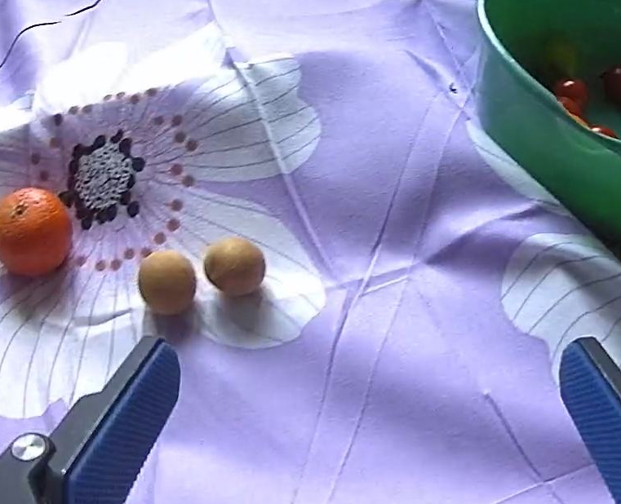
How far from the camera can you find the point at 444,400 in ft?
0.584

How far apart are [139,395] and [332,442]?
0.101 metres

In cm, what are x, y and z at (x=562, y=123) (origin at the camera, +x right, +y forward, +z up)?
(10.2, 18.1, 5.2)

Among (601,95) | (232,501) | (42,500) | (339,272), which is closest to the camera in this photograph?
(42,500)

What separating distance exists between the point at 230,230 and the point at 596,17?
0.284 m

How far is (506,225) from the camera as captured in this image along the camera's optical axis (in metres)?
0.199

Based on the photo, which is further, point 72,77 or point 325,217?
point 72,77

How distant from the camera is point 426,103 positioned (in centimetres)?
23.8

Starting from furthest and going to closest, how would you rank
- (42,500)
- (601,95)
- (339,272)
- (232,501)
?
1. (601,95)
2. (339,272)
3. (232,501)
4. (42,500)

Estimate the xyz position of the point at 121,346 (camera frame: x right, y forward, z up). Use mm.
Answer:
(-82, 205, -42)

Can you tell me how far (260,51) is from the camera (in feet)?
0.883

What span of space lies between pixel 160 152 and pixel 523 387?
201 millimetres

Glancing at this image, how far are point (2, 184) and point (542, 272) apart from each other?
0.270 meters

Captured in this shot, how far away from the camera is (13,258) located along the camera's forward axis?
0.202 m

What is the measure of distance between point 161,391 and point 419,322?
0.121 meters

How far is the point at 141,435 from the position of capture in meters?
0.096

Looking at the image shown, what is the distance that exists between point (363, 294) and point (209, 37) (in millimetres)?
192

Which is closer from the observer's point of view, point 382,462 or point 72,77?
point 382,462

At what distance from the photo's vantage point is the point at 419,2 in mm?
331

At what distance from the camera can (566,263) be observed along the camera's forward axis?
0.184 meters

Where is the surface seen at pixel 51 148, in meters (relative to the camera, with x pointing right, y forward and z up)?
(-0.140, 0.238, 0.052)

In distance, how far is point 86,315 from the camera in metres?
0.213
